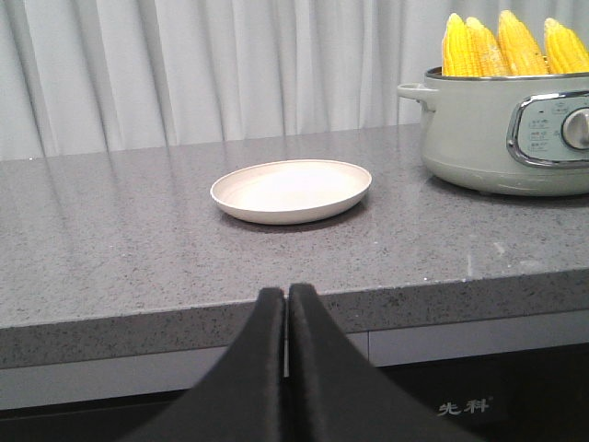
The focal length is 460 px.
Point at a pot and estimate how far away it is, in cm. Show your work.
Pixel: (510, 135)
Opposite edges: (491, 192), (495, 77)
Size in pixels = sqrt((495 - 491)**2 + (192 - 77)**2) = 115 px
Actual size ~ 12.2 cm
Depth = focal length * actual size / size in pixels = 460 * 12.2 / 115 = 48.8 cm
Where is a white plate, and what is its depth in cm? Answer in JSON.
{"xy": [295, 191], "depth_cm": 59.3}
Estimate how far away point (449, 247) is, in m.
0.424
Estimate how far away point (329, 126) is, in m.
0.981
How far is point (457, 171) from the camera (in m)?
0.522
